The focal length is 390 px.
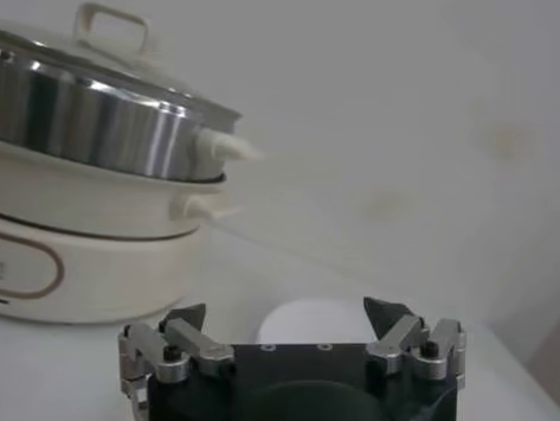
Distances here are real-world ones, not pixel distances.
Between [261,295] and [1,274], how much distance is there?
12.09 inches

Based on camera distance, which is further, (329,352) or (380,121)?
(380,121)

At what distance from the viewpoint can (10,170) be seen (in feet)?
0.920

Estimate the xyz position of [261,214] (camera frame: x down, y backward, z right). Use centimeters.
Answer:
(0.7, -74.0, -3.6)

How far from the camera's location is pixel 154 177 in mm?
319

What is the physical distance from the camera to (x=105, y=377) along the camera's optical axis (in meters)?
0.300

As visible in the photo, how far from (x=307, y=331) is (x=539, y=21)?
24.13 inches

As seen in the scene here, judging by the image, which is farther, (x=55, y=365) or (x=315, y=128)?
(x=315, y=128)

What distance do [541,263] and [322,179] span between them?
1.372ft

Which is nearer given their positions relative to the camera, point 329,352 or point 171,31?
point 329,352

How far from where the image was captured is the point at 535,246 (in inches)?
27.45

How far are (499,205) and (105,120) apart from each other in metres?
0.656

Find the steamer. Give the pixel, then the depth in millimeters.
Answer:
(65, 123), 276 millimeters

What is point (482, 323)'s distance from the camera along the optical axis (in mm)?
729

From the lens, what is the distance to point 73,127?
279 mm

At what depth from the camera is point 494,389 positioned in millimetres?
484

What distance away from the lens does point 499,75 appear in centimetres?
65.5

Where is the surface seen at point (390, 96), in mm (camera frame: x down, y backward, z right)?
(-195, -680, 189)
